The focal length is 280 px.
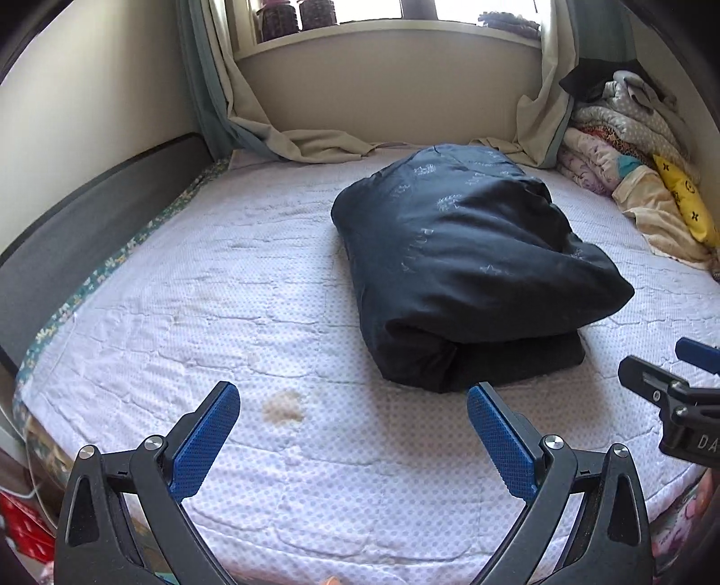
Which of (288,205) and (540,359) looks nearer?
(540,359)

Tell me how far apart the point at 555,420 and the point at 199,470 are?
0.251m

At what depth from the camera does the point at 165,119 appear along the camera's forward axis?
68.9 cm

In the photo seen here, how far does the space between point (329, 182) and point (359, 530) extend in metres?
0.698

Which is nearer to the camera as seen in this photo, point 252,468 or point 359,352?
point 252,468

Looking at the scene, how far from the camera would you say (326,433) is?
202 millimetres

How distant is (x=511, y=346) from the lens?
21.1cm

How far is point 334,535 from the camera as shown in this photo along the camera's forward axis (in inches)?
5.51

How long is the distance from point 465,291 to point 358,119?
981 mm

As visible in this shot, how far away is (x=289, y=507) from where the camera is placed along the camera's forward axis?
6.17 inches

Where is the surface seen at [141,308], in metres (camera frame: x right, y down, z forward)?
(-0.342, 0.004, 0.360)

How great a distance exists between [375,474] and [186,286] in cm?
38.7

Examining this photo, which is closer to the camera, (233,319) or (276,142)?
(233,319)

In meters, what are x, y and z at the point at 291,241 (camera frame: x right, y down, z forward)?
(-0.101, -0.110, 0.457)

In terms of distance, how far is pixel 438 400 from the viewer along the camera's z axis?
0.213 m

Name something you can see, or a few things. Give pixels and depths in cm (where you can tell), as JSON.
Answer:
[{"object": "small brown stain", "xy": [283, 406], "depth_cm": 22.4}, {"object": "dark garment", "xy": [463, 269], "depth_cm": 17.8}, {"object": "bed", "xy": [314, 472], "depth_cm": 17.8}, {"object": "window sill", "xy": [386, 25]}]

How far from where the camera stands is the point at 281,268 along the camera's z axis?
38.8 centimetres

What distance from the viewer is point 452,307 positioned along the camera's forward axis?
172 mm
